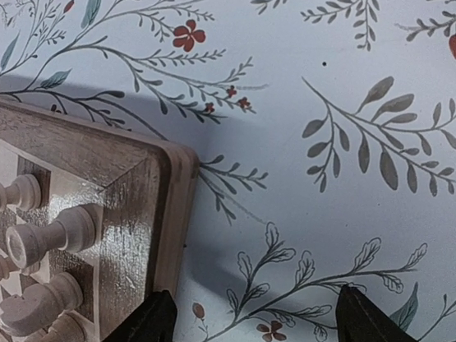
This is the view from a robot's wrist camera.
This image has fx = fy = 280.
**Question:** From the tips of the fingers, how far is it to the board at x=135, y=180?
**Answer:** around 0.061 m

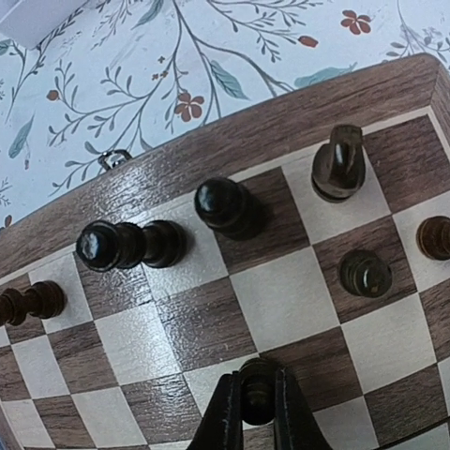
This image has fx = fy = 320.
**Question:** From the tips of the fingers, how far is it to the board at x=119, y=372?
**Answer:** around 0.060 m

